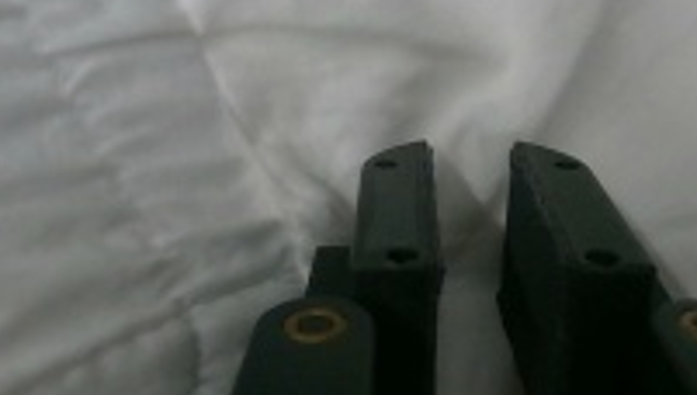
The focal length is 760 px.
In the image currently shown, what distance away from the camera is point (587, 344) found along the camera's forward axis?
75 mm

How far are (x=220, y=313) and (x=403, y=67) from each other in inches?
1.99

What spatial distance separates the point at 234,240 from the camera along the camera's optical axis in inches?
4.94

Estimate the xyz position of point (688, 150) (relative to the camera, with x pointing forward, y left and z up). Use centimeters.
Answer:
(10.8, -5.0, 0.7)

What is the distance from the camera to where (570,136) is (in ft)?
0.384

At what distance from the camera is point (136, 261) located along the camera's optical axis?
11.9 cm

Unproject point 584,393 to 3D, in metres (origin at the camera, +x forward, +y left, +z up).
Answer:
(0.076, -0.024, -0.020)

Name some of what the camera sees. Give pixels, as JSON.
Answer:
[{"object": "band", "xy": [8, 109]}]

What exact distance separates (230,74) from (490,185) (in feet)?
0.186

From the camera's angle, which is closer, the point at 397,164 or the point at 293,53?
the point at 397,164

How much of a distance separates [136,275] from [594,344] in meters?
0.071

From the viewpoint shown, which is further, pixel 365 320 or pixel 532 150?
pixel 532 150

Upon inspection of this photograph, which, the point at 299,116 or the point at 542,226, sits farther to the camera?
the point at 299,116

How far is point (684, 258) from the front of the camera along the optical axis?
0.354 feet

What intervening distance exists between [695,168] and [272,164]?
0.227ft

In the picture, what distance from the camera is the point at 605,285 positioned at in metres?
0.073

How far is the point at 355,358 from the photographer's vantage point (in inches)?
2.60

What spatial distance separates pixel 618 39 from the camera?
11.6 cm
